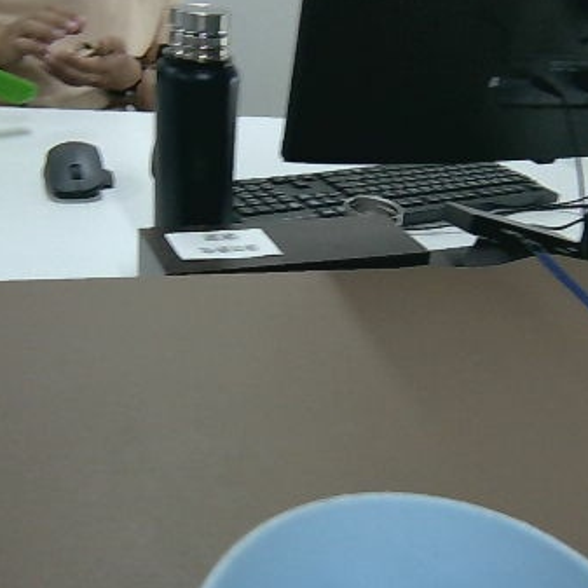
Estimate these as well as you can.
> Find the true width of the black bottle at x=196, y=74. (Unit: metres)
0.059 m
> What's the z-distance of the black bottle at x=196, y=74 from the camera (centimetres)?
58.8 cm
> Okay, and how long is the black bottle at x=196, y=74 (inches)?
6.5 in
